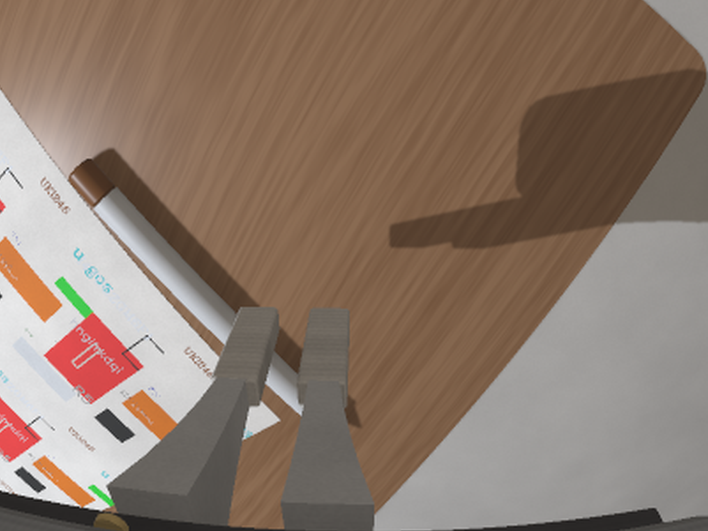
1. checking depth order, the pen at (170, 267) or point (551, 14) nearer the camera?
point (551, 14)
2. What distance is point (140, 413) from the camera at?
~7.8 inches
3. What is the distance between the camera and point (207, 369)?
~7.4 inches
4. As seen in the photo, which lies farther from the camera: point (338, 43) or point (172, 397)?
point (172, 397)
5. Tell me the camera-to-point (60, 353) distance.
~7.4 inches
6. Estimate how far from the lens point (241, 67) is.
~5.7 inches
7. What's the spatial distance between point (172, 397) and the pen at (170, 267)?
~2.5 inches
